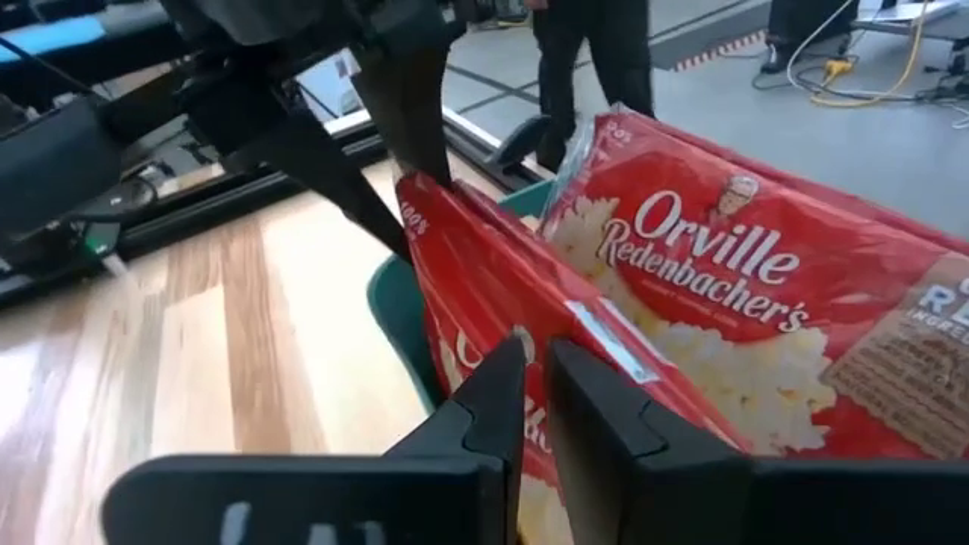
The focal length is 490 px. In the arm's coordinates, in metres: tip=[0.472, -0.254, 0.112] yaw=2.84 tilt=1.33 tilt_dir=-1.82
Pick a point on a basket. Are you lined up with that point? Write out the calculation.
Basket: at (395, 297)
Spot straight below the gripper: below the image
Offset right in the image ≈ -0.061 m
Offset up in the image ≈ 0.087 m
Image right, in the arm's axes = (cos(yaw), sin(yaw)) = (cos(2.84), sin(2.84)) = (-0.955, 0.297)
Image up, in the arm's axes = (-sin(yaw), cos(yaw)) = (-0.297, -0.955)
Move = offset right × image right + offset up × image up = -0.061 × (-0.955, 0.297) + 0.087 × (-0.297, -0.955) = (0.032, -0.101) m
Goal = tip + move = (0.472, -0.254) + (0.032, -0.101) = (0.504, -0.355) m
Length of the move = √(0.032² + (-0.101)²) = 0.106 m
Lined up (within 0.02 m)? 0.106 ≥ 0.02, so no
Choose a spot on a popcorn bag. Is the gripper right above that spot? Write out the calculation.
Popcorn bag: at (792, 289)
Spot straight below the gripper: below the image
Offset right in the image ≈ 0.075 m
Offset up in the image ≈ 0.037 m
Image right, in the arm's axes = (cos(yaw), sin(yaw)) = (cos(2.84), sin(2.84)) = (-0.955, 0.297)
Image up, in the arm's axes = (-sin(yaw), cos(yaw)) = (-0.297, -0.955)
Move = offset right × image right + offset up × image up = 0.075 × (-0.955, 0.297) + 0.037 × (-0.297, -0.955) = (-0.083, -0.013) m
Goal = tip + move = (0.472, -0.254) + (-0.083, -0.013) = (0.389, -0.267) m
Length of the move = √((-0.083)² + (-0.013)²) = 0.084 m
Lined up (within 0.02 m)? 0.084 ≥ 0.02, so no
